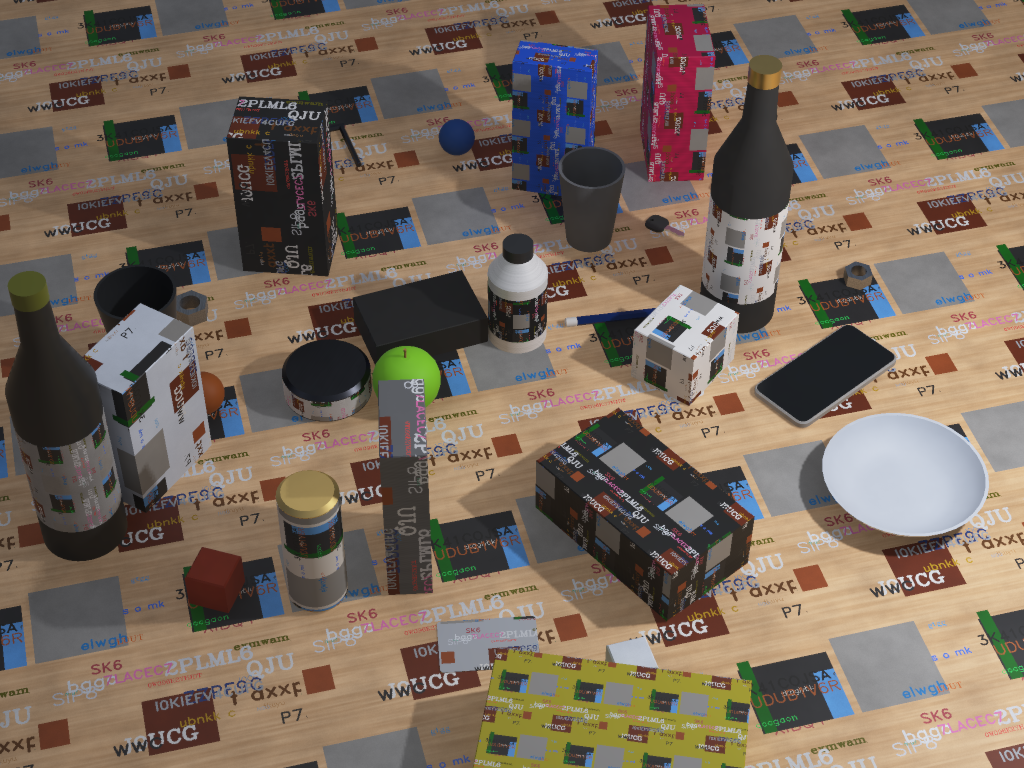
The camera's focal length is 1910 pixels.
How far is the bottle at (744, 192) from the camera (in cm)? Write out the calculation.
True span ~ 7.4 cm
Edges: (711, 188), (789, 198)
Span in the image = sqrt((789 - 711)**2 + (198 - 188)**2) = 79 px
Depth = focal length * true span / span in the image = 1910 * 7.4 / 79 = 178.9 cm
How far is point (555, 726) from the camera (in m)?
1.518
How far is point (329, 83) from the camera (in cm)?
220.6
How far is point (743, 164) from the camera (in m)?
1.780
